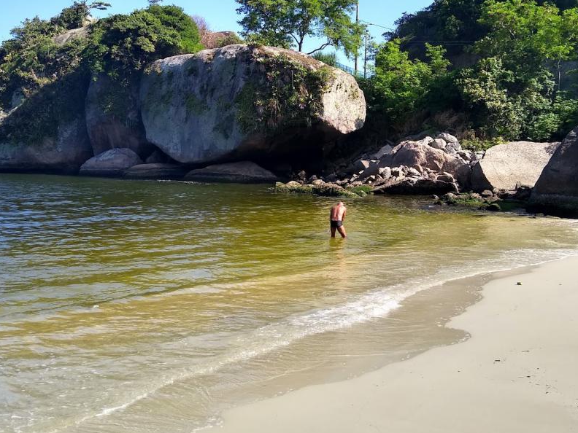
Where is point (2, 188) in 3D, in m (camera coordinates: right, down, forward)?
(-13.97, -1.38, 27.41)

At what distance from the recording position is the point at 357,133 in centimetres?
3571

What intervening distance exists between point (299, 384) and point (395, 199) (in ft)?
58.7

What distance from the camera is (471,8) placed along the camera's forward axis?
1701 inches

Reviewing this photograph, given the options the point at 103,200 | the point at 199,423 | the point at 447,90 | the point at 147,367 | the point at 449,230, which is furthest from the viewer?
the point at 447,90

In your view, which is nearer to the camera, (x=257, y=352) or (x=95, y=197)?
(x=257, y=352)

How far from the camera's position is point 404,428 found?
378 cm

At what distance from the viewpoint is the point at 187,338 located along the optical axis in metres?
6.11

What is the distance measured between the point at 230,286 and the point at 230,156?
25.8 meters

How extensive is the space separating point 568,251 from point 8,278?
989 cm

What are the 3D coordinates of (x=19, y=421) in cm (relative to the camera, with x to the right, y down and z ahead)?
(-201, 153, 423)

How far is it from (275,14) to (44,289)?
32027 mm

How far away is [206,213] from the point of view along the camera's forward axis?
59.2ft

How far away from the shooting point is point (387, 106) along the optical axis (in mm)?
34526

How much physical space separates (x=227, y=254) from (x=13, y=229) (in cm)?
662

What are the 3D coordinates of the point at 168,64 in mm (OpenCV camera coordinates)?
(-7856, -9973, 36454)

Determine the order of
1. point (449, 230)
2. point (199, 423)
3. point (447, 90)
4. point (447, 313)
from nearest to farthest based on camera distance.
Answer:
point (199, 423)
point (447, 313)
point (449, 230)
point (447, 90)

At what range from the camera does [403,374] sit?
4.80 meters

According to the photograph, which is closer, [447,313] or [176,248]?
[447,313]

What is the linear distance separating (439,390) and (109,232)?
11159 millimetres

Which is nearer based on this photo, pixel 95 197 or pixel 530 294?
pixel 530 294

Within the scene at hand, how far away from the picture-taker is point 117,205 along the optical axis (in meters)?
20.0

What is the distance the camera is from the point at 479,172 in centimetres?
2133
